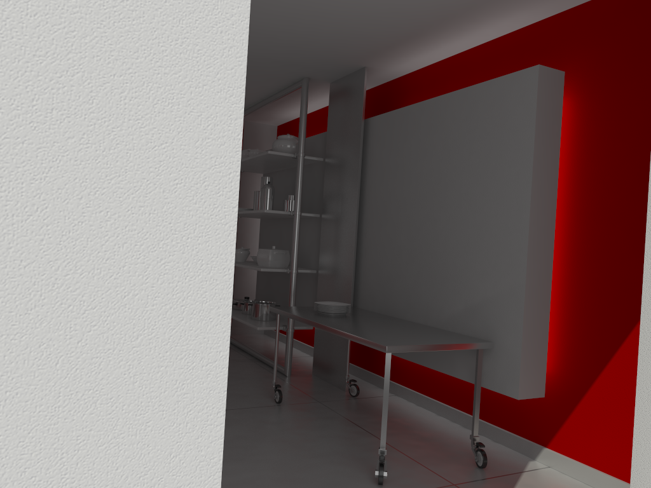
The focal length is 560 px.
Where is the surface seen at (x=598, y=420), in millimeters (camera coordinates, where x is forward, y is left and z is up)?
(2925, -1417, -915)

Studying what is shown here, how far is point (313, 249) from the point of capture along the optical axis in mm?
5288

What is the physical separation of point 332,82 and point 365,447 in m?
3.12

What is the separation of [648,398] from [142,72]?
168 centimetres

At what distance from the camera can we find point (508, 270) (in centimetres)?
313

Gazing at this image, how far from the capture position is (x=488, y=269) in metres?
3.27

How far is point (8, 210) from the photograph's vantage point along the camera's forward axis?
2.20 ft

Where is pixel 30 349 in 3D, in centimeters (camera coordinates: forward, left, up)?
(69, 36, -13)

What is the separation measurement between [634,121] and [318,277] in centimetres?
287

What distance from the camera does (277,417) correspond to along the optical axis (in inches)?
148

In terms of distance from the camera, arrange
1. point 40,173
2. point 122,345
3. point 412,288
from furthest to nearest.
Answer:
point 412,288
point 122,345
point 40,173

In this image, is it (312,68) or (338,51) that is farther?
(312,68)

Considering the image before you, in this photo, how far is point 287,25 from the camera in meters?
3.74

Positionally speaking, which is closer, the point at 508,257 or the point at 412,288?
the point at 508,257

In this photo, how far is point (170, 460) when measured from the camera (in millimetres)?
770

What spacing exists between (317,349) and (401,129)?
2050 mm

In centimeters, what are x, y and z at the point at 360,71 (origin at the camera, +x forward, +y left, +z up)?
(456, -28, 140)

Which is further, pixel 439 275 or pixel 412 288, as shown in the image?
pixel 412 288

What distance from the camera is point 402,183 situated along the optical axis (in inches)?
160

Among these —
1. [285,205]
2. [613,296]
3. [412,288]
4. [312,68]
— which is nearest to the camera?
[613,296]

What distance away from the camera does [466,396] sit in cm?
380

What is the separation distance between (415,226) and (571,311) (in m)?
1.19

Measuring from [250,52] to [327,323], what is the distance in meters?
2.22
